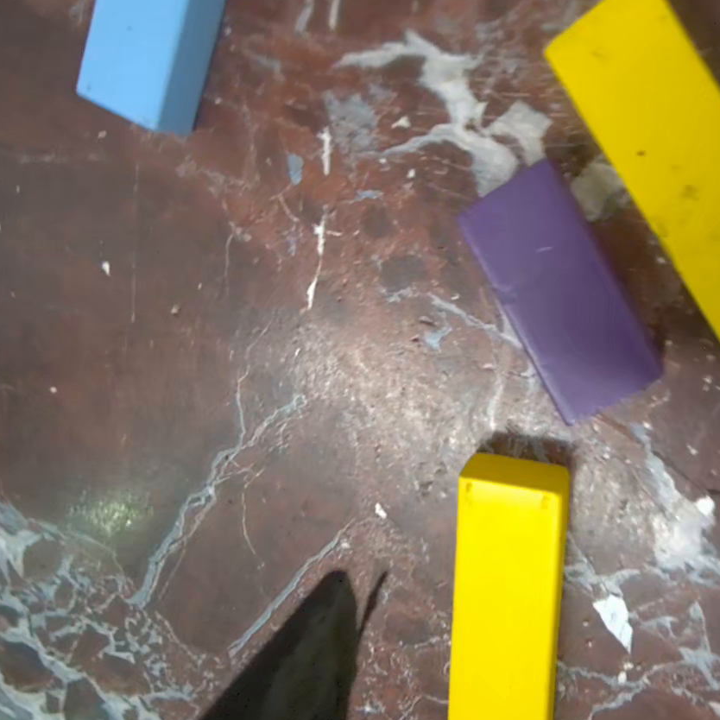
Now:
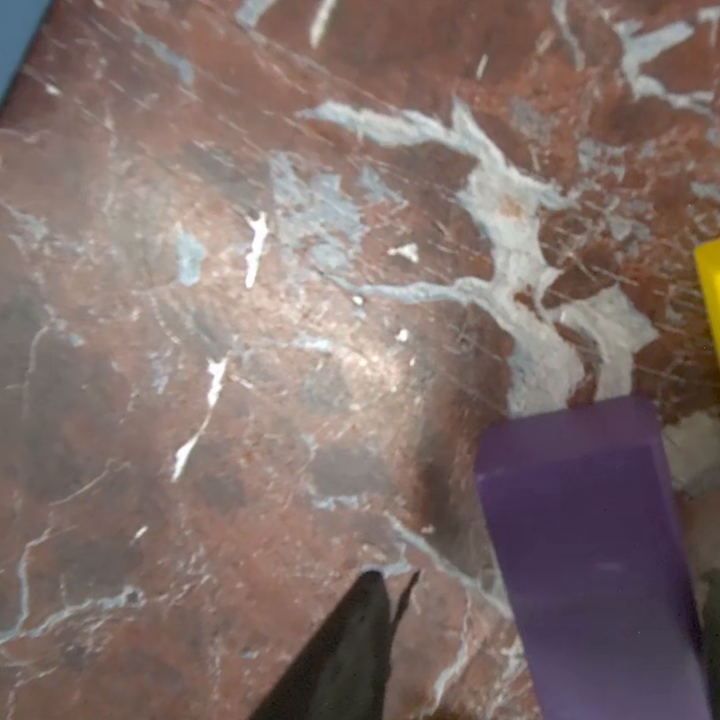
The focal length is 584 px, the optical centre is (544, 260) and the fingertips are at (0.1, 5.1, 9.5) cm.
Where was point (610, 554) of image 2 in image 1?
[543, 241]
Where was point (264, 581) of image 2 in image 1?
[372, 366]
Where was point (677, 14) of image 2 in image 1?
out of view
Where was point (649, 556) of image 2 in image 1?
[568, 239]
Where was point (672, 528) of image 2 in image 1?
[571, 213]
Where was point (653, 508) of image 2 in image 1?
[557, 203]
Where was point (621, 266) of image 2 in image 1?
[517, 87]
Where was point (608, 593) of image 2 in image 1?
[552, 266]
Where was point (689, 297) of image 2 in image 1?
[561, 91]
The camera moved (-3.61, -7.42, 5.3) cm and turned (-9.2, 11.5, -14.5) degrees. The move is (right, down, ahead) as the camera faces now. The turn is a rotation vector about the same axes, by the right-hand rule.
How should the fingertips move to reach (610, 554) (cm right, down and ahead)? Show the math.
Match in image 1: (543, 241)
Lens distortion: small
Corrected for the turn = (543, 241) rotated by (9.2, -11.5, 14.5) degrees = (441, 130)
Parallax in y = 130 - 554 = -424 px
Pixels from centre = 130 - 260 = -130 px
Depth = (focal length * move down - pixels from centre * move ahead) / parallax = (584 * (-7.42) - (-130) * 5.3) / (-424) = (-4333.28 - (-689)) / (-424) = -3644.28 / (-424) = 8.6 cm
Right of the camera: about 1.0 cm
Down from the camera: about 4.0 cm
From the fingertips = (right, down, depth) - fingertips = (1.0, 4.0, 8.6) - (0.1, 5.1, 9.5) = (0.9, -1.1, -0.9) cm
Between the fingers? maybe
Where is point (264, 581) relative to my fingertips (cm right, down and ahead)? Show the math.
Match in image 1: (372, 366)
Lens distortion: small
Corrected for the turn = (372, 366) rotated by (9.2, -11.5, 14.5) degrees = (227, 212)
Parallax in y = 212 - 581 = -369 px
Pixels from centre = 212 - 260 = -48 px
Depth = (focal length * move down - pixels from centre * move ahead) / parallax = (584 * (-7.42) - (-48) * 5.3) / (-369) = (-4333.28 - (-254.4)) / (-369) = -4078.88 / (-369) = 11.1 cm
Right of the camera: about -5.3 cm
Down from the camera: about 5.7 cm
From the fingertips = (right, down, depth) - fingertips = (-5.3, 5.7, 11.1) - (0.1, 5.1, 9.5) = (-5.4, 0.6, 1.6) cm
Between the fingers? no
